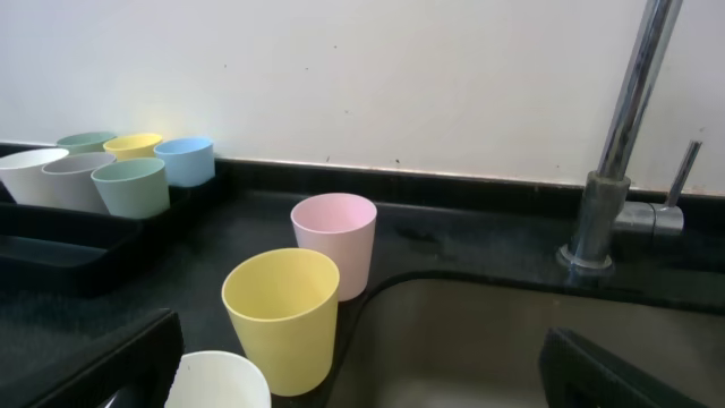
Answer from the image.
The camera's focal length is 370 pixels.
est. length of the yellow cup located at (280,288) (centimetres): 10.1
the green cup located at (86,142) ↔ the tall faucet located at (607,213) distance (centimetres): 70.1
depth to the tall faucet (centimetres): 35.8
the yellow cup located at (280,288) width (centimetres): 6.6
